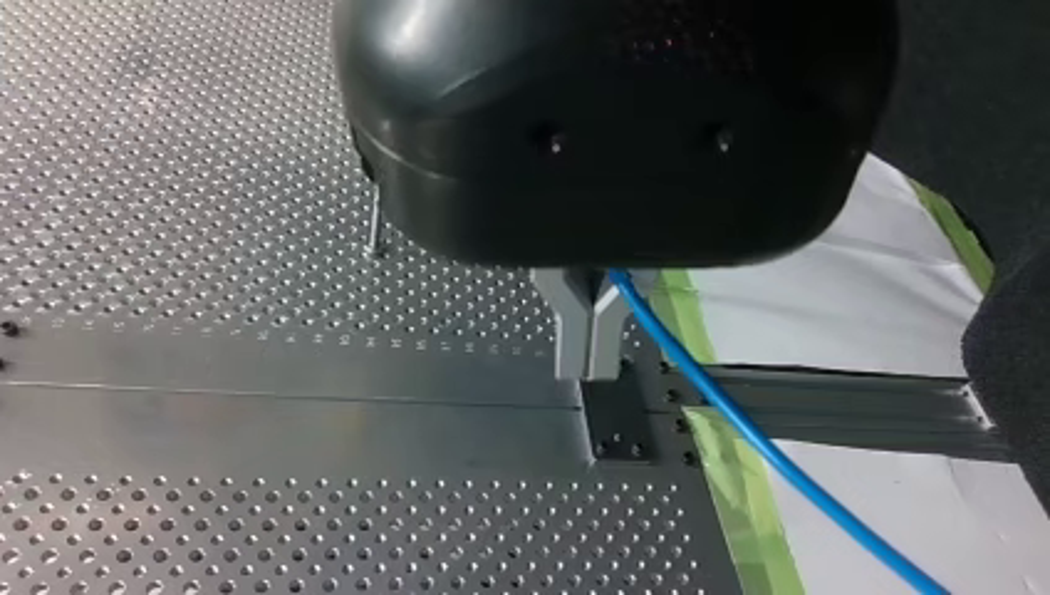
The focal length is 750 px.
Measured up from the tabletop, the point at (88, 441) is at 0 millimeters.
